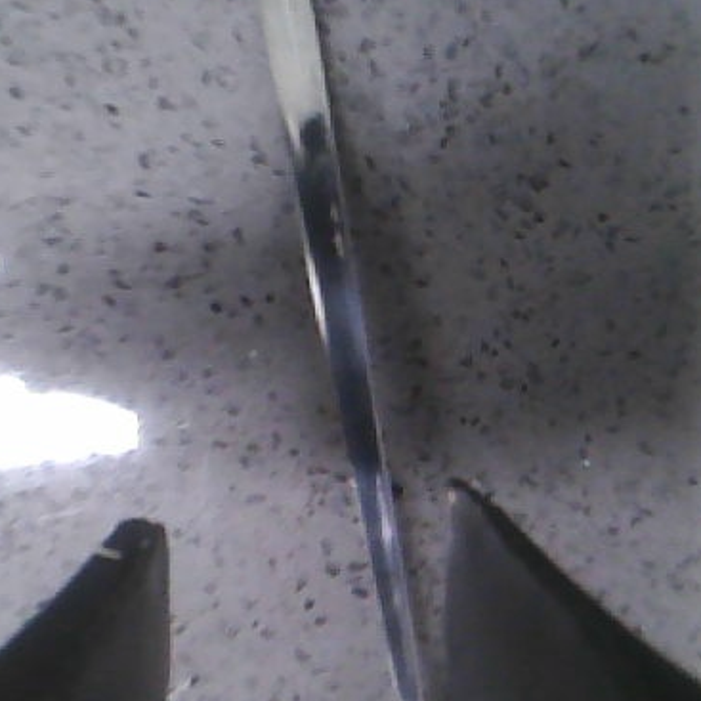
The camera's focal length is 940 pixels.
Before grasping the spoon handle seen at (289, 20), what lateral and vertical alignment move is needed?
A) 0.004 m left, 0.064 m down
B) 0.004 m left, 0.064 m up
B
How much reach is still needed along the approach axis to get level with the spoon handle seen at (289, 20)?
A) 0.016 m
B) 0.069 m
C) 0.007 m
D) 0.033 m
B
